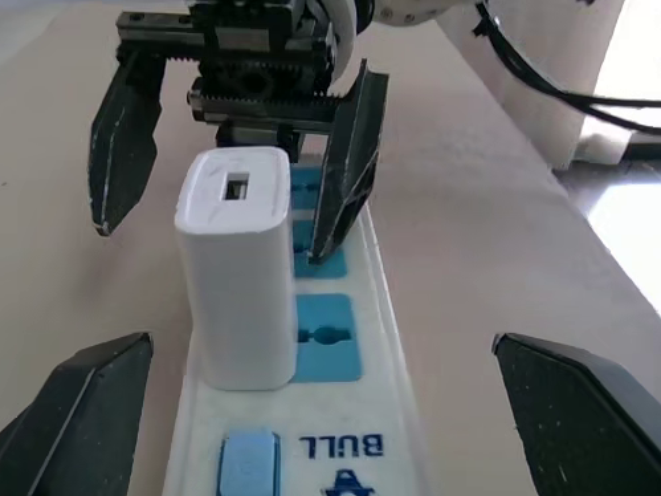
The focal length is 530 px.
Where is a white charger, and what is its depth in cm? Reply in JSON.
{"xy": [235, 218], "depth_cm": 10.7}
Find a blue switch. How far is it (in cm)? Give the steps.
Location: (249, 464)
Edge pixels: (219, 472), (278, 472)
Size in the image = 278 - 219 = 59 px
True size ≈ 1.3 cm
Depth = focal length · true size / size in the image = 530 · 1.3 / 59 = 11.7 cm
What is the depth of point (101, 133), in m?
0.180
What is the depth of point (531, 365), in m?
0.089
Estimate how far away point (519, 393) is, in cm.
9.5
